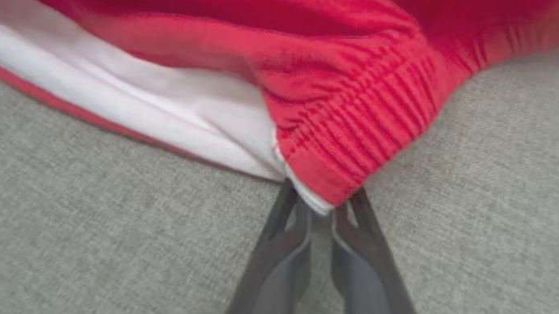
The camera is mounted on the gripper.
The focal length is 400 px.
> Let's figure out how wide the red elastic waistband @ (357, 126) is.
19 mm
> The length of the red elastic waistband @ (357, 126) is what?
44 mm
